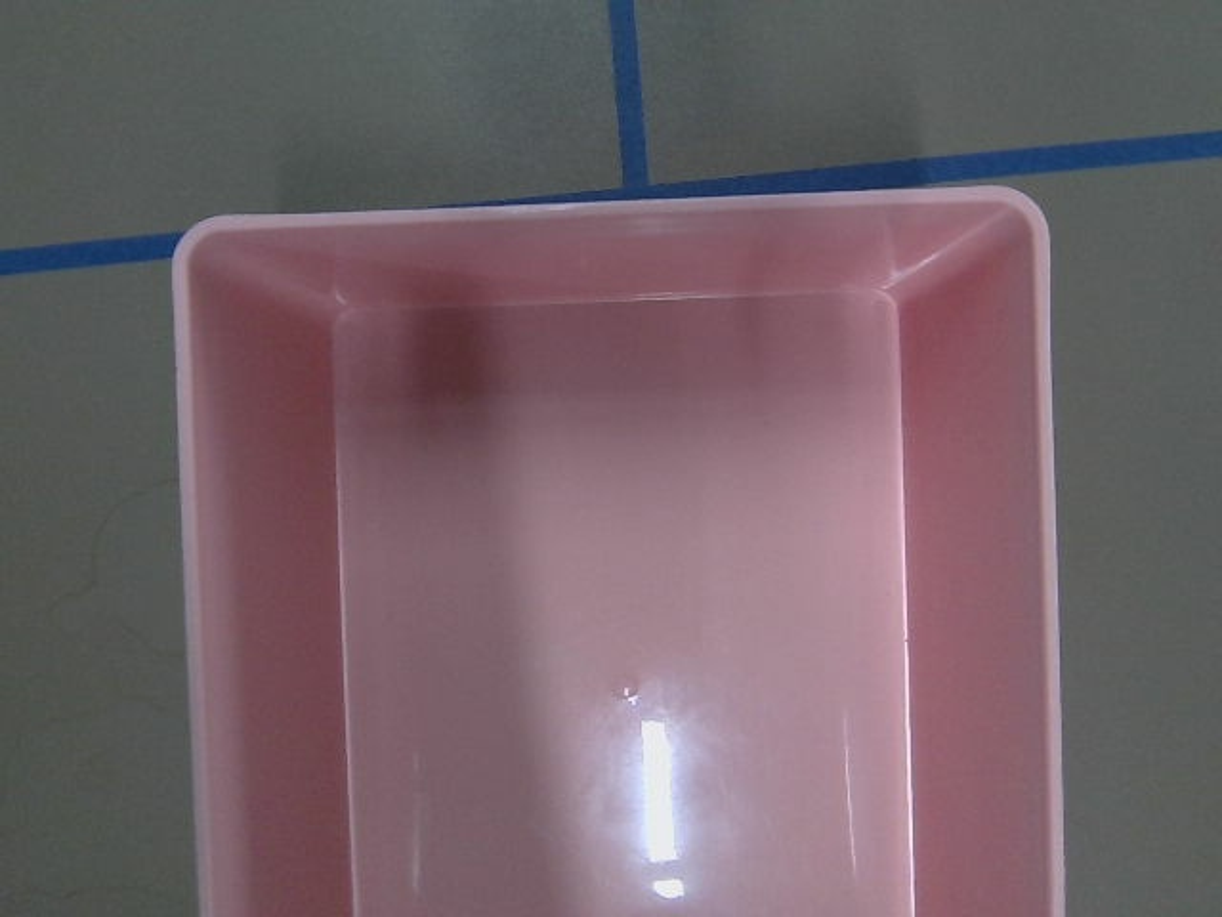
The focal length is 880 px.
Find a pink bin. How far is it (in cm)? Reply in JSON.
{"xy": [617, 530], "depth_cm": 35.1}
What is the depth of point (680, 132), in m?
0.349
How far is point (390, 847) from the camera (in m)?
0.356
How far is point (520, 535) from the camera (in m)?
0.352
